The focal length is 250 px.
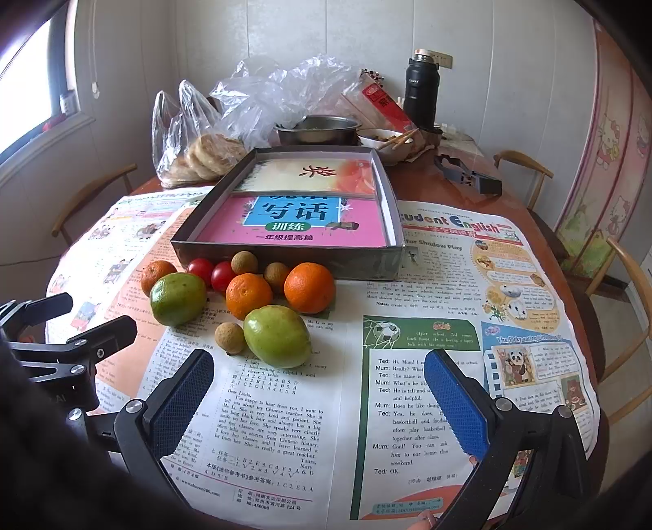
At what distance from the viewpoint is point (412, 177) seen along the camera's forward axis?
0.410 m

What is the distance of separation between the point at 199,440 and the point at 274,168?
38.7 centimetres

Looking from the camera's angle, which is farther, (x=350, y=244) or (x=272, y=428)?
(x=350, y=244)

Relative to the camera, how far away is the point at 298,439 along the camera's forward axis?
133 millimetres

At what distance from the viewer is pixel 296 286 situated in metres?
0.187

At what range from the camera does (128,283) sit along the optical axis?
0.752 ft

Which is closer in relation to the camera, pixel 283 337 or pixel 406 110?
pixel 283 337

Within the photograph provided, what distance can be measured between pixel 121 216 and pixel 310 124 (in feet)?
1.499

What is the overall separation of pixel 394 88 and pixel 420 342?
1159 mm

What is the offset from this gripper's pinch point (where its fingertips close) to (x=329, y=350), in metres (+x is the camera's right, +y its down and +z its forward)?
(0.005, 0.016, 0.052)

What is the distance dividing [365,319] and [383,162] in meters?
0.345

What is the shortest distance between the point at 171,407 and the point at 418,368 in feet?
0.522

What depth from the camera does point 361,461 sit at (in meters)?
0.122

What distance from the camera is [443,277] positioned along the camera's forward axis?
0.233m

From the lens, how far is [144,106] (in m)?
0.815

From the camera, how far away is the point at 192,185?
0.408 meters

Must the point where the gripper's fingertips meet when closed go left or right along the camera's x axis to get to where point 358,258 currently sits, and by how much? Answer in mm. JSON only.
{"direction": "right", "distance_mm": 30}

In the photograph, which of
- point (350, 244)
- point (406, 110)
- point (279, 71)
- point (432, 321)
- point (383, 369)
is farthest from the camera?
point (406, 110)

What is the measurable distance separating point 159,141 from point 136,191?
0.147m

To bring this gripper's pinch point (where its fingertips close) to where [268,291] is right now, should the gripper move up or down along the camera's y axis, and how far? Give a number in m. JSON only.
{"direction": "up", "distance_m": 0.027}

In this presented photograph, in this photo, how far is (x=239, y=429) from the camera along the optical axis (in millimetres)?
136

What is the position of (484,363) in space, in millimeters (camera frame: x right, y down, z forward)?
(132, 69, 164)

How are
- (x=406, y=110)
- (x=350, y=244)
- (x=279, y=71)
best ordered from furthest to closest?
1. (x=406, y=110)
2. (x=279, y=71)
3. (x=350, y=244)

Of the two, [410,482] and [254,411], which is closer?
[410,482]

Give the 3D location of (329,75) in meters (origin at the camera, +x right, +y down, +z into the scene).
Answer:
(0.019, -0.473, 0.443)

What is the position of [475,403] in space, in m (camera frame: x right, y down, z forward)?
(0.050, 0.041, 0.064)

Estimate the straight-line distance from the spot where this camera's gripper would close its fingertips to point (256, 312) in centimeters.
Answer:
6.0
